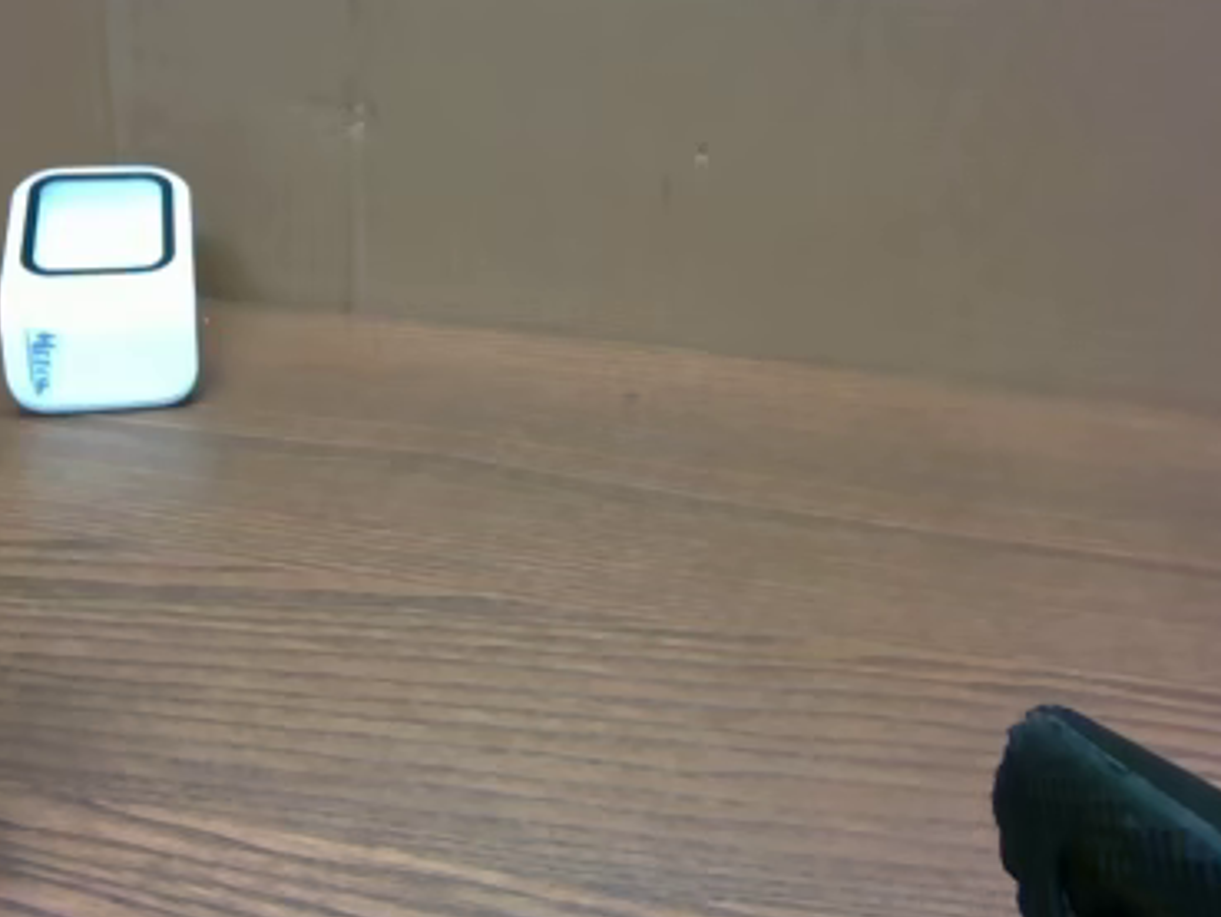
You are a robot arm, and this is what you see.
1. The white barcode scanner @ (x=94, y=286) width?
Close to 88 millimeters.
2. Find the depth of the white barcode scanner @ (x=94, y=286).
About 508 millimeters.
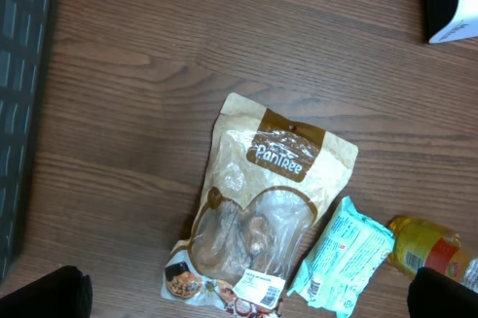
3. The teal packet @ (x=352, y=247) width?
Close to 71 millimeters.
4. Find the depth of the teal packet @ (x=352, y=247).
About 336 millimeters.
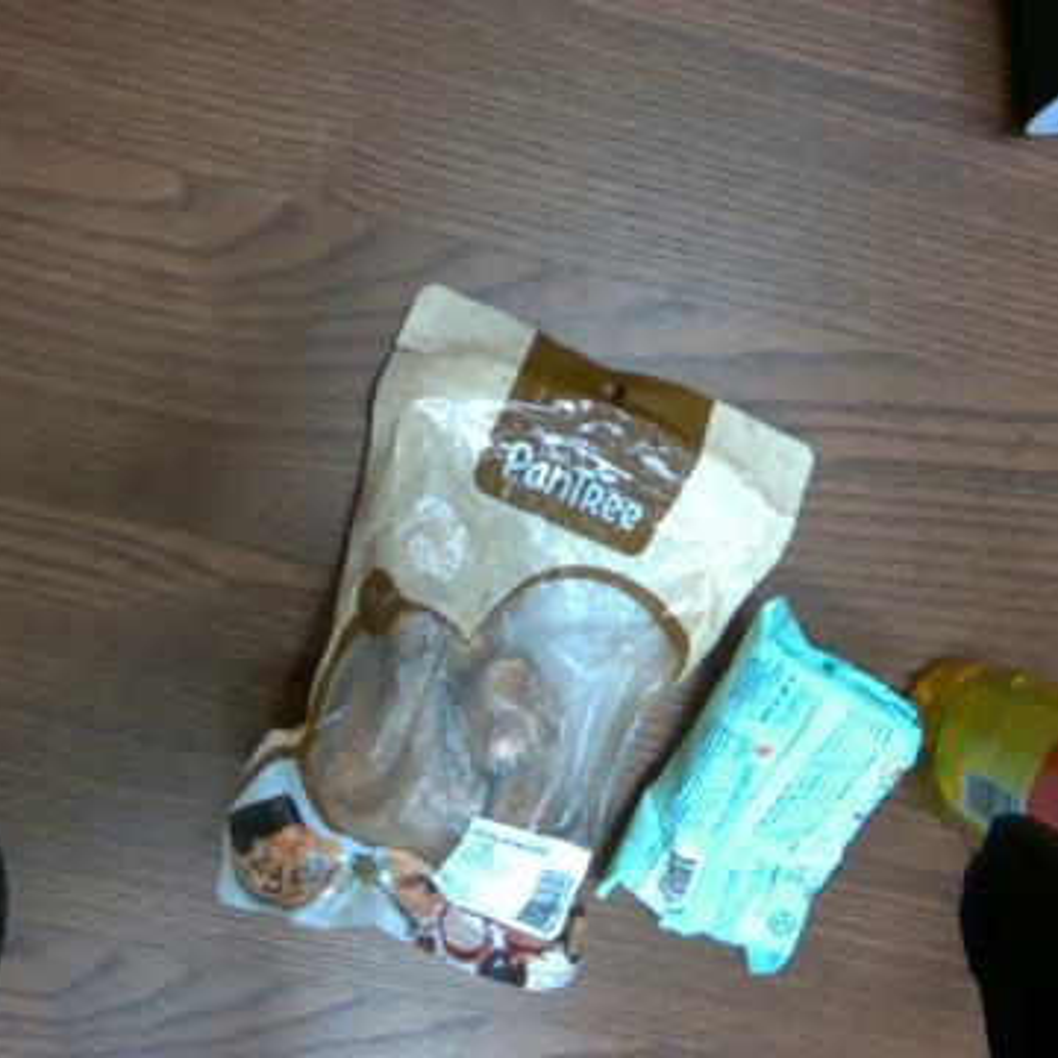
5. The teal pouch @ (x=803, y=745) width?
Close to 71 millimeters.
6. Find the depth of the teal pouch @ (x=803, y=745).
About 337 millimeters.
